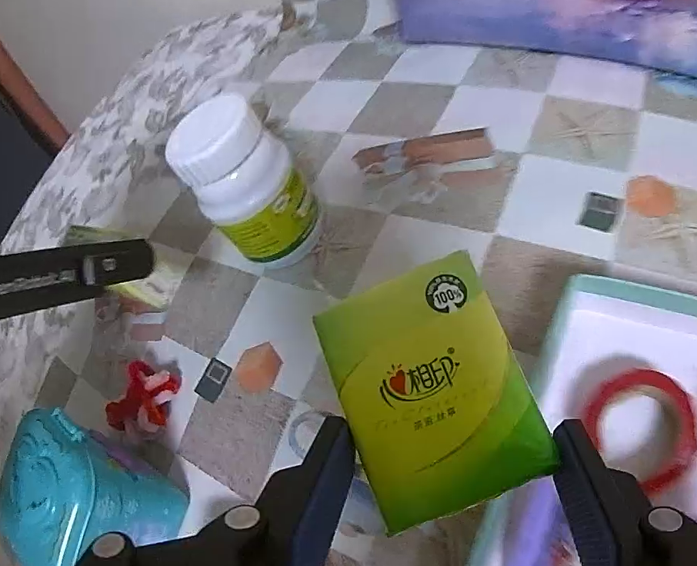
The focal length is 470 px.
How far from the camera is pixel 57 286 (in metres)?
0.14

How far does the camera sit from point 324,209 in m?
0.30

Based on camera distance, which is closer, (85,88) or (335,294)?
(335,294)

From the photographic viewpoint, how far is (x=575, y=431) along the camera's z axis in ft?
0.31

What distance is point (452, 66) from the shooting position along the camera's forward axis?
33.4cm

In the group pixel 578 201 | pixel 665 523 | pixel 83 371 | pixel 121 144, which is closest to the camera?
pixel 665 523

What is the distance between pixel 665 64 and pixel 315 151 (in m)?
0.26

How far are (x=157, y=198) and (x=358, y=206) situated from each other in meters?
0.20

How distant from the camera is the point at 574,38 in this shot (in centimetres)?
28.6

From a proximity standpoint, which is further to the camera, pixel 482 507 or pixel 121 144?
pixel 121 144

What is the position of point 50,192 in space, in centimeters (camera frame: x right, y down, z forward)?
(-39.1, -11.6, 51.5)

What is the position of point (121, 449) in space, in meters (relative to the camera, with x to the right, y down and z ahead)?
(-0.135, 0.092, 0.240)

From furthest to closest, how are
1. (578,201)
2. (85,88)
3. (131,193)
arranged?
(85,88)
(131,193)
(578,201)

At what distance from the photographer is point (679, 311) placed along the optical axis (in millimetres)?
169

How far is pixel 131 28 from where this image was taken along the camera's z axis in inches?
28.10

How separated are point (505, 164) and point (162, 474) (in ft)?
0.92

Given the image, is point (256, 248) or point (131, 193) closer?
point (256, 248)

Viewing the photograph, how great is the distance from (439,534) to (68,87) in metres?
1.36

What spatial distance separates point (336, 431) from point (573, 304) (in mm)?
135

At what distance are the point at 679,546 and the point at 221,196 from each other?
23.2 cm

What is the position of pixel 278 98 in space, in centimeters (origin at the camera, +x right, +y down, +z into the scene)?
(-6.8, -16.2, 39.5)

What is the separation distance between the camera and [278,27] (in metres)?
0.48

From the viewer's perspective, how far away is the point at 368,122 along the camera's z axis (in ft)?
1.09
